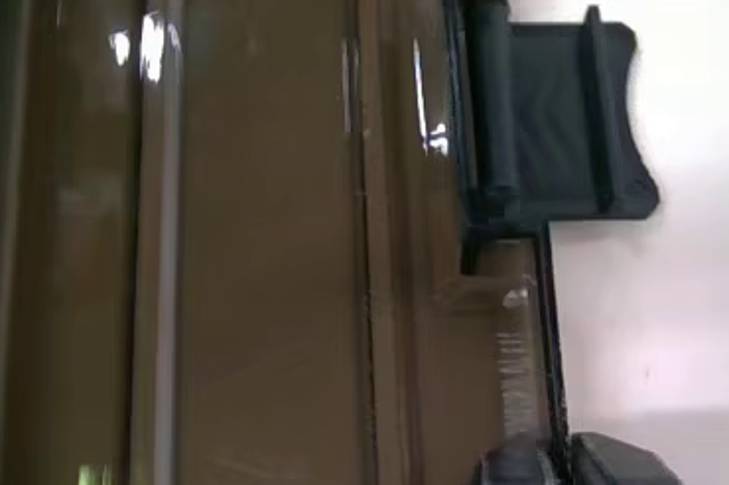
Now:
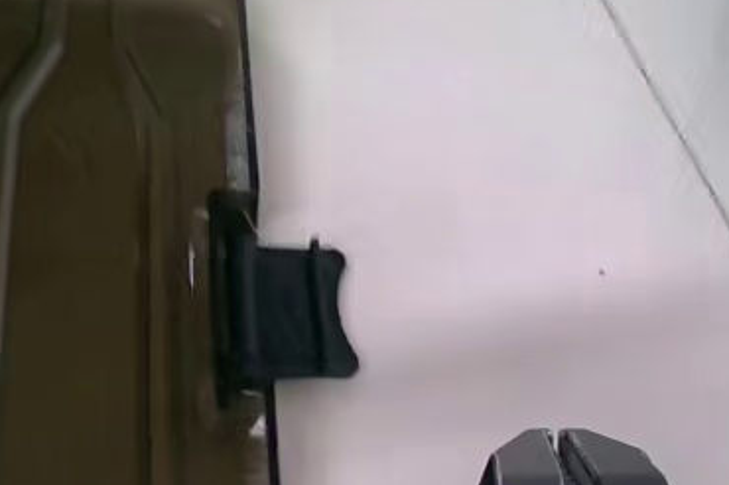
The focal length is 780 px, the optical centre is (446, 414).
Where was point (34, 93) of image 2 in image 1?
out of view
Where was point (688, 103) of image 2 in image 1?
out of view
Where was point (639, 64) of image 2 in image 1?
out of view
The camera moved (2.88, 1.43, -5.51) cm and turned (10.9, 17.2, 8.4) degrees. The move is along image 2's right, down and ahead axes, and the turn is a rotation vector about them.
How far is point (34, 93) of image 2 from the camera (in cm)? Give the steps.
Same point in image 1: out of view, so can't triangulate
Estimated depth: about 19.1 cm
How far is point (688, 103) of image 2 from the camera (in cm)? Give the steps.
Same point in image 1: out of view, so can't triangulate
Estimated depth: about 26.7 cm
